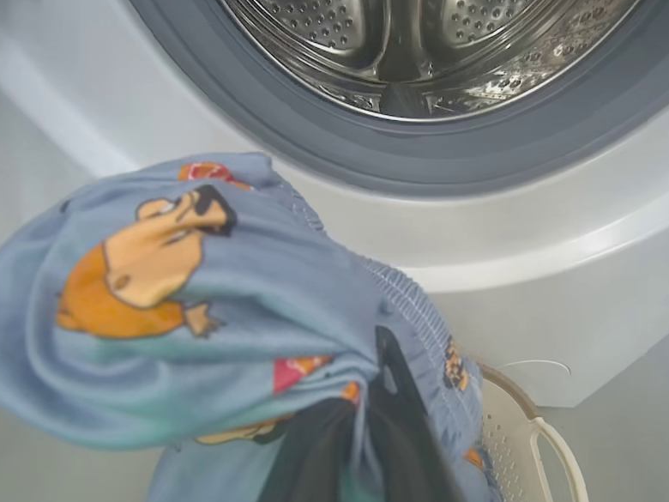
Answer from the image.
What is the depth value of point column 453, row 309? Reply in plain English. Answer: Point column 453, row 309 lies at roughly 13.6 inches from the camera.
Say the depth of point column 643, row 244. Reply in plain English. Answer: The distance between the lens and point column 643, row 244 is 11.2 inches.
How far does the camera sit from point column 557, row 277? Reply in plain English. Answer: Relative to the camera, point column 557, row 277 sits at a depth of 12.3 inches.
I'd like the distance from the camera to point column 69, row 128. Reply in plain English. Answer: The camera sees point column 69, row 128 at a depth of 9.3 inches.
